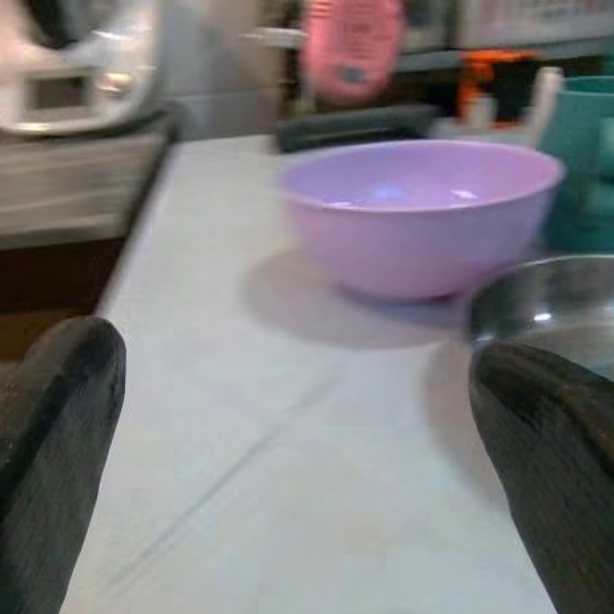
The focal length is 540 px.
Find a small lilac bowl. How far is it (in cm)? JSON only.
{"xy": [405, 220], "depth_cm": 23.1}
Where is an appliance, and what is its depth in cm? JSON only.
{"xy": [52, 67], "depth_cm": 78.1}
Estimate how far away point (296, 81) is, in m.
0.775
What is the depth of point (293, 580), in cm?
15.6
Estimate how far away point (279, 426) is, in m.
0.215
